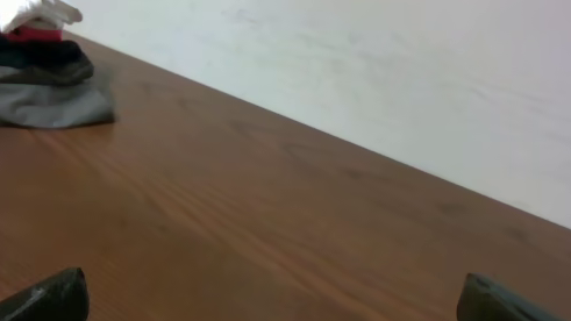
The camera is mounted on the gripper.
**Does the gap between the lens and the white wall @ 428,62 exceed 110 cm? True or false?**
false

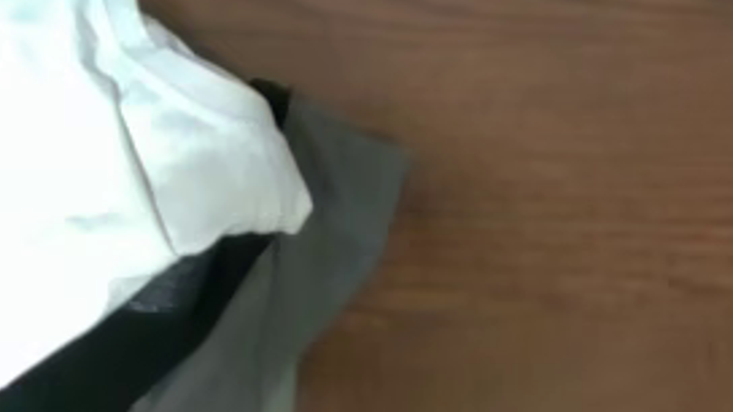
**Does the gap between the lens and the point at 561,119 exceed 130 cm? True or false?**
false

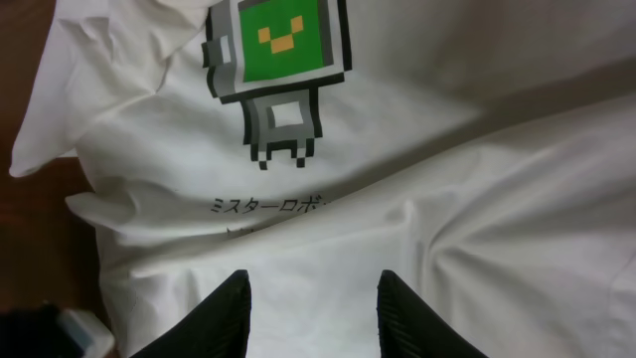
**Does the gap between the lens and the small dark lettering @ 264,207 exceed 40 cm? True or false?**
false

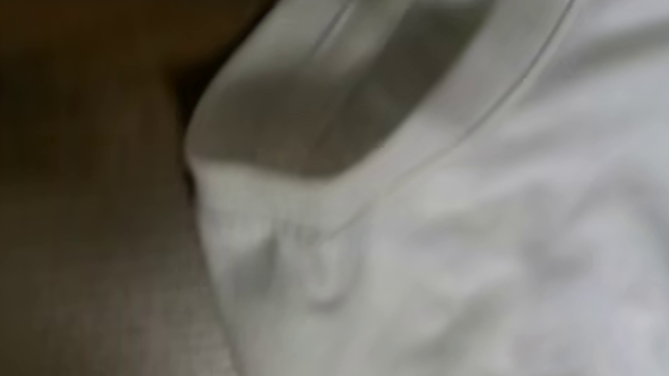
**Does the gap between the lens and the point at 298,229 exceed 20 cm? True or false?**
false

